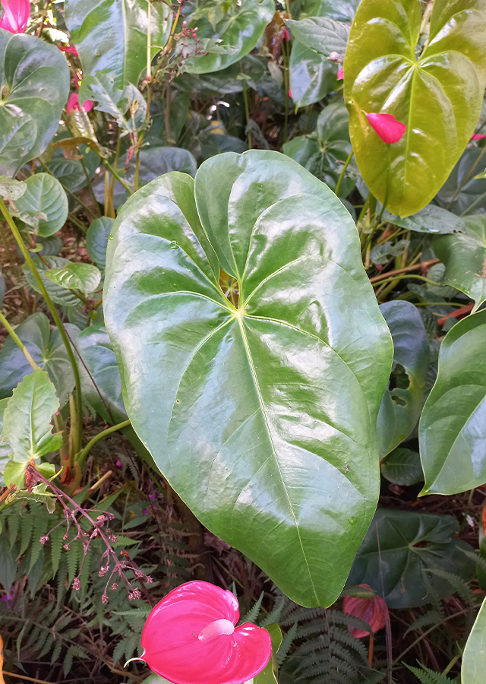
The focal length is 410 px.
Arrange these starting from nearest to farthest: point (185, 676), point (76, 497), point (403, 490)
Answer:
point (185, 676) → point (76, 497) → point (403, 490)

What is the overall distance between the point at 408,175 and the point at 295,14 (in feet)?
2.91

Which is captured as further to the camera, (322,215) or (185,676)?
(322,215)

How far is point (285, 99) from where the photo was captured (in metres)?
1.37

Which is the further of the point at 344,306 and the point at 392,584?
the point at 392,584

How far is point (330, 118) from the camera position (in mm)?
1074

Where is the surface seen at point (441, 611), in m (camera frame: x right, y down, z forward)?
(0.39, 0.53, 0.82)

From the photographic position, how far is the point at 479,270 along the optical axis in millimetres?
695

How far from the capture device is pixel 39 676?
0.80m

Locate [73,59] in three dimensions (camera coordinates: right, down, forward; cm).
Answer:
(-42, -70, 102)

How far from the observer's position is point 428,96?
0.67 meters

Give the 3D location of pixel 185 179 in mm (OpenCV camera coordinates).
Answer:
(-73, -207, 527)

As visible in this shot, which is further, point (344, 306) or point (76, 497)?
point (76, 497)

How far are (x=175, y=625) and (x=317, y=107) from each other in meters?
1.47

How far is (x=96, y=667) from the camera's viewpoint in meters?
0.79

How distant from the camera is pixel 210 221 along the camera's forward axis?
52 cm

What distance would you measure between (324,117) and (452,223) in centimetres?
51

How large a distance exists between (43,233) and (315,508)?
0.64m

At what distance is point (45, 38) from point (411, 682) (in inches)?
64.1

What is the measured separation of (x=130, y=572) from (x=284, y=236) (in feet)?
2.26

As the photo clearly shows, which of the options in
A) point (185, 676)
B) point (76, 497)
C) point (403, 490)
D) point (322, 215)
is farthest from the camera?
point (403, 490)

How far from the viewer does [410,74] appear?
0.67 metres

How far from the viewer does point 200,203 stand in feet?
1.67
